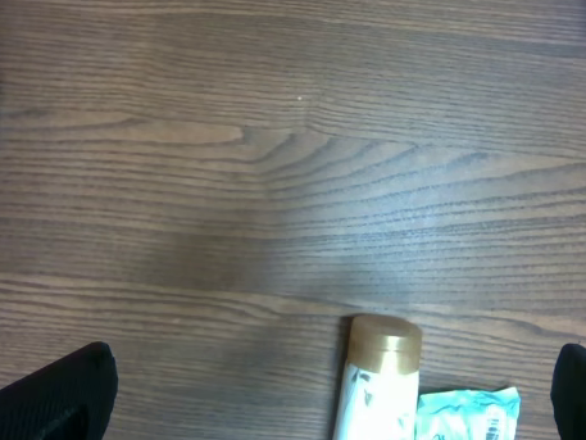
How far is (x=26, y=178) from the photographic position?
322 mm

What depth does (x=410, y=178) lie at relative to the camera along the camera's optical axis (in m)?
0.307

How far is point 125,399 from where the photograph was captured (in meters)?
0.308

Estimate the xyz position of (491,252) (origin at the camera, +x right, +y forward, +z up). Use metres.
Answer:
(0.150, 0.300, -0.024)

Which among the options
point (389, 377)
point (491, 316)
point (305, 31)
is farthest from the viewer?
point (305, 31)

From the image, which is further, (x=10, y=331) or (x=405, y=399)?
(x=10, y=331)

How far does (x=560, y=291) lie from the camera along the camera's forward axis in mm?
296

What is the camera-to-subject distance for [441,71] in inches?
12.22

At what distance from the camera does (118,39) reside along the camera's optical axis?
1.066 feet

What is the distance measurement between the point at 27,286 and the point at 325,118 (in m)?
0.249

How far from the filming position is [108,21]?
0.326 metres

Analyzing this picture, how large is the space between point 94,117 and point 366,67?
0.679 ft

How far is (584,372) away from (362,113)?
261mm

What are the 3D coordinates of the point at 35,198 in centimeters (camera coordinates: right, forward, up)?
(-18.8, 32.0, 1.6)

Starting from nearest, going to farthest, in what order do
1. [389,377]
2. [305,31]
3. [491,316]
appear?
[389,377] → [491,316] → [305,31]

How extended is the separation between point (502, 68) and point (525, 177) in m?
0.087

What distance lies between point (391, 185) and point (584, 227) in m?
0.152

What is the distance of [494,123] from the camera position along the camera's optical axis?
0.306 metres

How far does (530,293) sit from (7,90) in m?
0.419

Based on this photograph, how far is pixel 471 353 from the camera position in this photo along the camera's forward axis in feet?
0.974

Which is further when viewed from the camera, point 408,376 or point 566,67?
point 566,67

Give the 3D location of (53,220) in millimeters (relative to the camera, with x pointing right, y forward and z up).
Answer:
(-174, 319, 0)

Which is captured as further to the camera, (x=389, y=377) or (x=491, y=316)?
(x=491, y=316)
